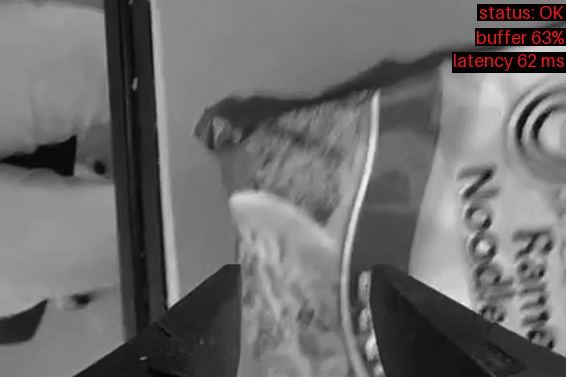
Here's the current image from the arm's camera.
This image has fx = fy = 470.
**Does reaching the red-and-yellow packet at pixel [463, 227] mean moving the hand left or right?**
Right

